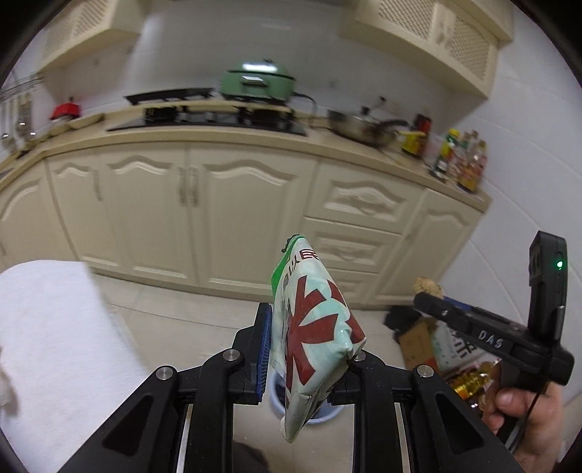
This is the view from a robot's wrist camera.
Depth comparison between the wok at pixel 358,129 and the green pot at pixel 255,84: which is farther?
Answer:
wok
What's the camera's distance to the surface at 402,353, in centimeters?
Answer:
100.6
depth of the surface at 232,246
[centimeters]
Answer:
91.3
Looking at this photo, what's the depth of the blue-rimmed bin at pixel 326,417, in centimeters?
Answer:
68.6
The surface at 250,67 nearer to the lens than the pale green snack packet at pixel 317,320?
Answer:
Nope
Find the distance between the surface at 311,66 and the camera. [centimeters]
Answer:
87.1
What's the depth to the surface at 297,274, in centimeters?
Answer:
9.4
